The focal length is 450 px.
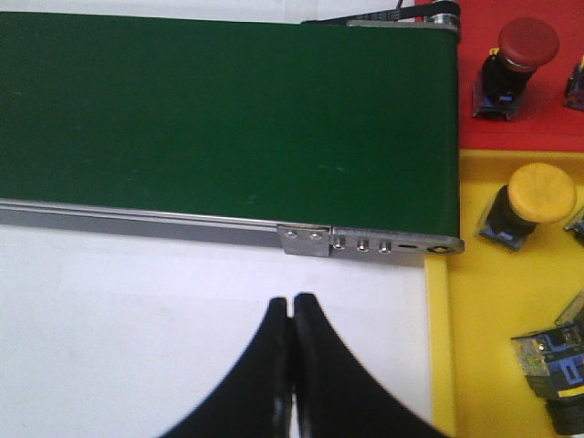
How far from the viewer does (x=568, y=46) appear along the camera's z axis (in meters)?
0.382

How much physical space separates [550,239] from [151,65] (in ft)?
1.027

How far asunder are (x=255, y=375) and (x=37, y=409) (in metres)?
0.314

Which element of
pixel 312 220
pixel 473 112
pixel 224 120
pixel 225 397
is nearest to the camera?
pixel 225 397

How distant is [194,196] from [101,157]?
0.070 metres

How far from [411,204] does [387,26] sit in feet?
0.434

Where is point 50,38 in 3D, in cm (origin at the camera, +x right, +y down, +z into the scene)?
(-17.4, -12.4, 33.1)

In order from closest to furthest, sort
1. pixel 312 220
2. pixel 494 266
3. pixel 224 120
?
pixel 312 220 → pixel 224 120 → pixel 494 266

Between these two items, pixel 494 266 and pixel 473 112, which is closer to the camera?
pixel 494 266

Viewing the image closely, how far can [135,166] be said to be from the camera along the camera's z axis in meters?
0.294

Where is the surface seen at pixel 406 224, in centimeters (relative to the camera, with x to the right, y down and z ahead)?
(7.1, 1.0, 27.2)

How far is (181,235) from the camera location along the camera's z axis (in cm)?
34.9

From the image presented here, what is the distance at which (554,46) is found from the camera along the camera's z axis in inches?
11.59

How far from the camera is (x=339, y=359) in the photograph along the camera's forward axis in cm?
8.2

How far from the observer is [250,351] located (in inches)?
3.39

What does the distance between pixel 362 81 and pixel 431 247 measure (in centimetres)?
11.9

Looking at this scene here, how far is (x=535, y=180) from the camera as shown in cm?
26.7

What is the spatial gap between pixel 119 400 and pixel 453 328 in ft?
0.781

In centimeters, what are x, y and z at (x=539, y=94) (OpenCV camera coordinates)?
(20.4, -9.3, 36.9)

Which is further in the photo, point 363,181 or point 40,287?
point 40,287

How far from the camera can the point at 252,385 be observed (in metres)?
0.074

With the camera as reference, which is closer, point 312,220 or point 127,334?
point 312,220

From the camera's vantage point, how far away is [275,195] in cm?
28.3
